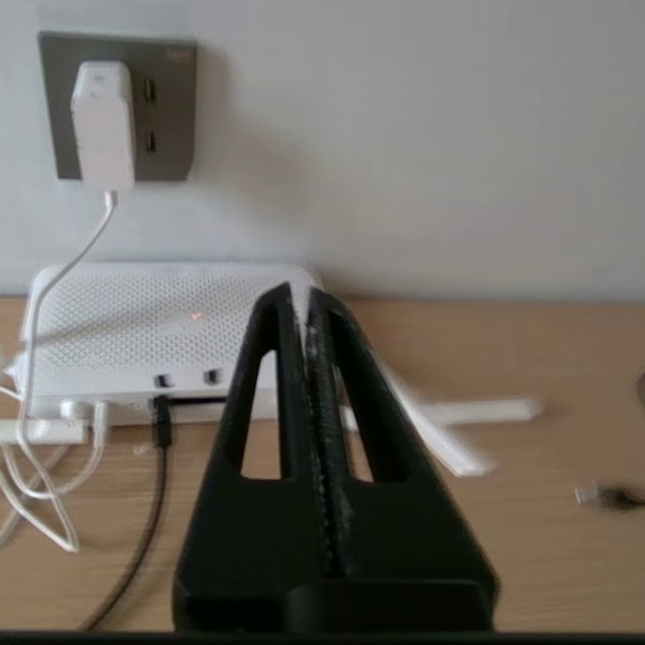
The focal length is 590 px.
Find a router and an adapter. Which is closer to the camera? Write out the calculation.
Router: at (149, 328), depth ≈ 37.4 cm
Adapter: at (102, 121), depth ≈ 30.3 cm
Depths: 30.3 < 37.4
Answer: adapter
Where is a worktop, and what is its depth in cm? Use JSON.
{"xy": [526, 554], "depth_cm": 31.8}
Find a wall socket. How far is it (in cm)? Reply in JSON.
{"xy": [173, 117], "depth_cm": 34.2}
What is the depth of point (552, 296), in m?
0.484
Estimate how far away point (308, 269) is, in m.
0.433
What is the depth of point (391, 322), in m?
0.452
